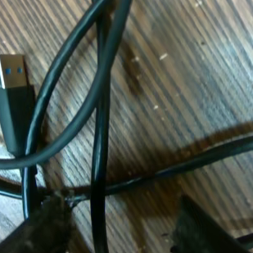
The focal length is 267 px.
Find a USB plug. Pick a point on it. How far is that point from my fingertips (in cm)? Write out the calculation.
Where the fingertips would meet: at (125, 207), depth: about 9.5 cm
USB plug: at (12, 99), depth: about 10.3 cm
Ahead = object depth - fingertip depth = 10.3 - 9.5 = 0.8 cm
Right of the fingertips: about -4.4 cm
Down from the fingertips: about -3.9 cm
Total distance = sqrt(ahead^2 + right^2 + down^2) = sqrt(0.8^2 + (-4.4)^2 + (-3.9)^2) = 5.9 cm
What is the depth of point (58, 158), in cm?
11.5
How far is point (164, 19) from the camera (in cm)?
10.1
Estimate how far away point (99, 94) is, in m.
0.090
